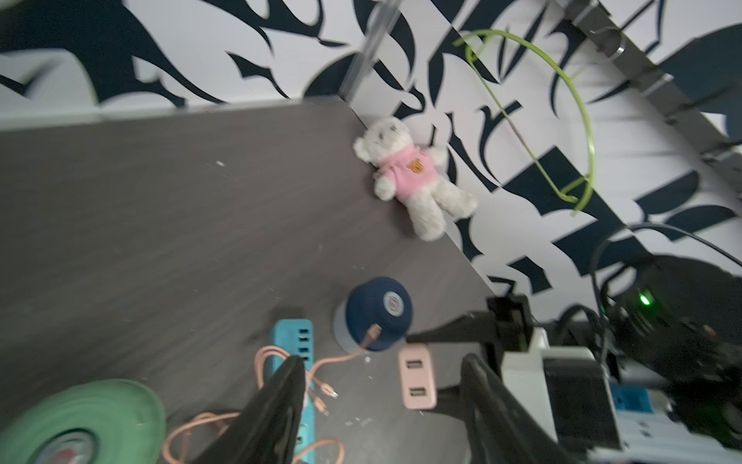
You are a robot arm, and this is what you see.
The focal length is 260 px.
Is the blue power strip left or right of the gripper, and by how much? No need to be exact.
112 mm left

would 440 mm of forward travel leave the gripper short of the blue power strip
Reply YES or NO.
NO

